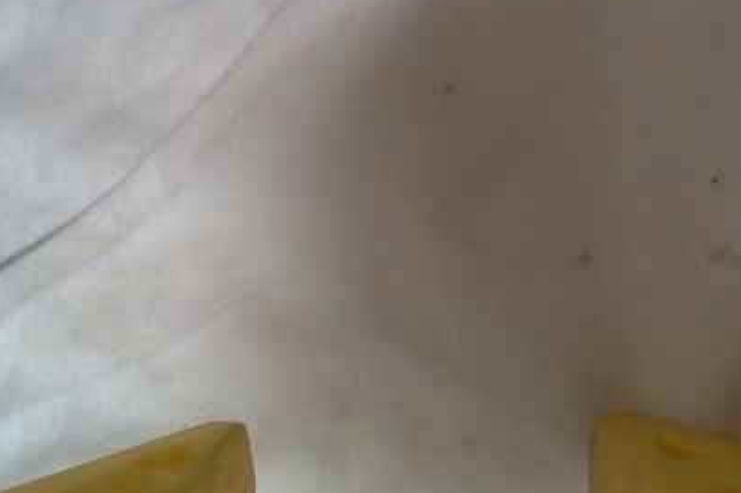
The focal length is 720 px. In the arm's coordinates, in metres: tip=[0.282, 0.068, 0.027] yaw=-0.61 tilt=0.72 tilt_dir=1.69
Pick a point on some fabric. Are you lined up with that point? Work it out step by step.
Fabric: at (459, 110)
Spot straight below the gripper: (476, 424)
Gap right in the picture: about -0.001 m
Gap up in the picture: about 0.047 m
Picture right, in the arm's axes = (cos(yaw), sin(yaw)) = (cos(-0.61), sin(-0.61)) = (0.820, -0.573)
Picture up, in the arm's axes = (-sin(yaw), cos(yaw)) = (0.573, 0.820)
Move = gap right * picture right + gap up * picture up = -0.001 * (0.820, -0.573) + 0.047 * (0.573, 0.820) = (0.026, 0.039) m
Target = tip + move = (0.282, 0.068) + (0.026, 0.039) = (0.308, 0.107) m
Distance to move = sqrt(0.026^2 + 0.039^2) = 0.047 m
Lined up (within 0.02 m)? 0.047 >= 0.02, so no
